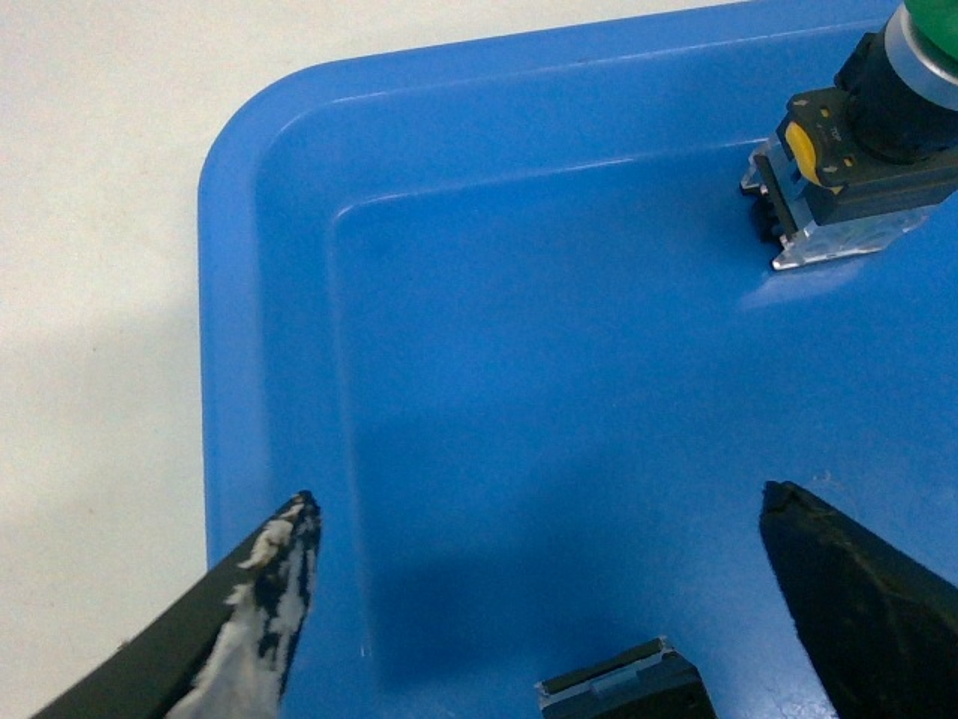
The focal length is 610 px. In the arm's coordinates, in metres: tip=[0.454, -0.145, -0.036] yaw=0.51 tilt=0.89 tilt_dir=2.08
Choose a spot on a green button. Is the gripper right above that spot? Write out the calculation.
Green button: at (874, 113)
Spot straight below the gripper: (534, 540)
Offset right in the image ≈ 0.072 m
Offset up in the image ≈ 0.079 m
Image right, in the arm's axes = (cos(yaw), sin(yaw)) = (cos(0.51), sin(0.51)) = (0.873, 0.488)
Image up, in the arm's axes = (-sin(yaw), cos(yaw)) = (-0.488, 0.873)
Move = offset right × image right + offset up × image up = 0.072 × (0.873, 0.488) + 0.079 × (-0.488, 0.873) = (0.024, 0.104) m
New position = tip + move = (0.454, -0.145) + (0.024, 0.104) = (0.478, -0.041) m
Length of the move = √(0.024² + 0.104²) = 0.107 m
Lined up (within 0.02 m)? 0.107 ≥ 0.02, so no
